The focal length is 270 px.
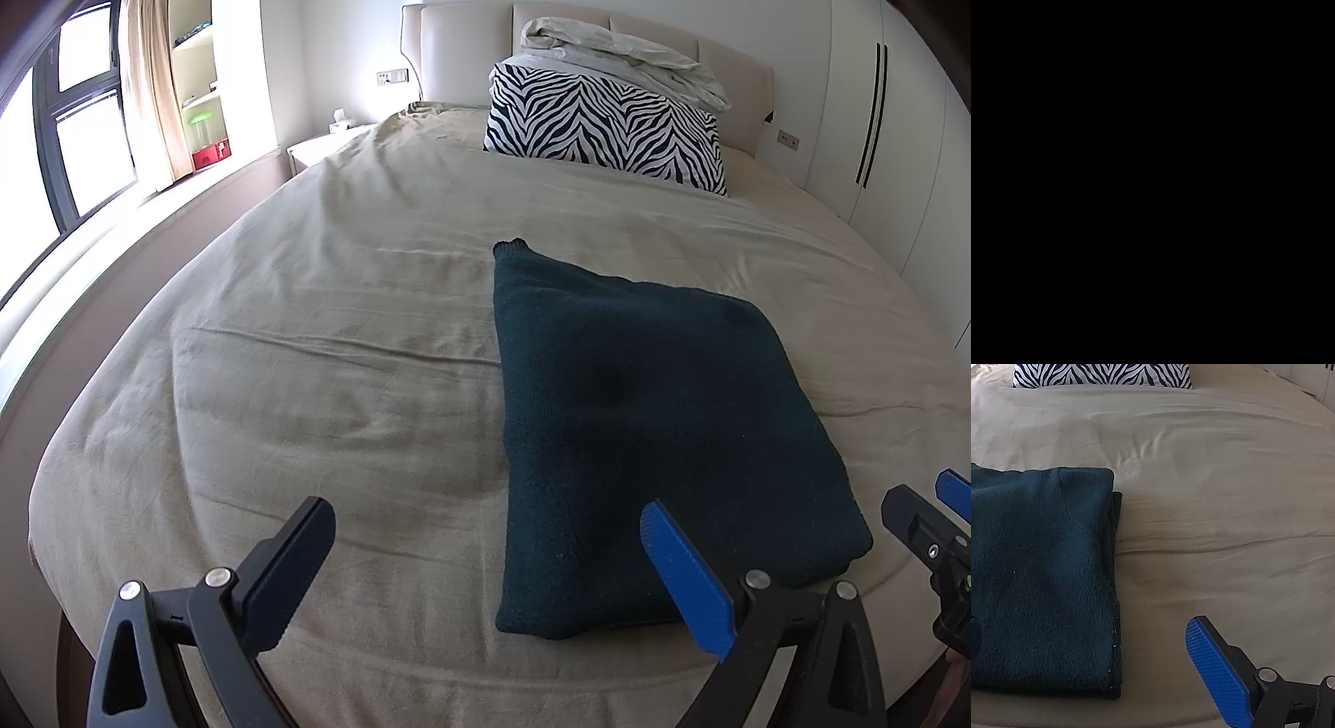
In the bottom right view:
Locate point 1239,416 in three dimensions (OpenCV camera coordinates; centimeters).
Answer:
(25.0, -33.7, 63.7)

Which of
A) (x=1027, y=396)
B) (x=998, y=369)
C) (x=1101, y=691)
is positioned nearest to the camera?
(x=1101, y=691)

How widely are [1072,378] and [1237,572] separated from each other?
82.7cm

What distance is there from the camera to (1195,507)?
13.77 inches

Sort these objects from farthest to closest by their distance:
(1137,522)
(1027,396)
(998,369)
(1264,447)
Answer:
1. (998,369)
2. (1027,396)
3. (1264,447)
4. (1137,522)

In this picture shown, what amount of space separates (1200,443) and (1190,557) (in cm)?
28.7

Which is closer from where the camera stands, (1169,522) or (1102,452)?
(1169,522)

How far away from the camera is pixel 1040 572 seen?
0.771ft

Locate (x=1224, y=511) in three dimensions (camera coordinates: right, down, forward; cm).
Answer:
(9.9, -4.6, 35.4)

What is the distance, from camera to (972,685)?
164mm

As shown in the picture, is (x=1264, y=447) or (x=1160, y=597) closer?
(x=1160, y=597)

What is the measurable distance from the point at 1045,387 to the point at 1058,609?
2.476 feet

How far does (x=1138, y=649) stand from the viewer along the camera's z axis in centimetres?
21.6

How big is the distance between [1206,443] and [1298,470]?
201 millimetres

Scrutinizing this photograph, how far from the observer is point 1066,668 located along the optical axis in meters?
0.187

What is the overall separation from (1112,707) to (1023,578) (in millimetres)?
142

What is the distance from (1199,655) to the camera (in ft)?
0.335

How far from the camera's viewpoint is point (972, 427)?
478 mm

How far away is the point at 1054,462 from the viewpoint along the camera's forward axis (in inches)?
15.20

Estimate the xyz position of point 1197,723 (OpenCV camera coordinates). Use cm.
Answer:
(4.5, 13.9, 18.0)

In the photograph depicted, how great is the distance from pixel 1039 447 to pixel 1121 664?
0.387m

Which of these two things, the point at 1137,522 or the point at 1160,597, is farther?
the point at 1137,522

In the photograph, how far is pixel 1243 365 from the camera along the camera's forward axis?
1378 mm
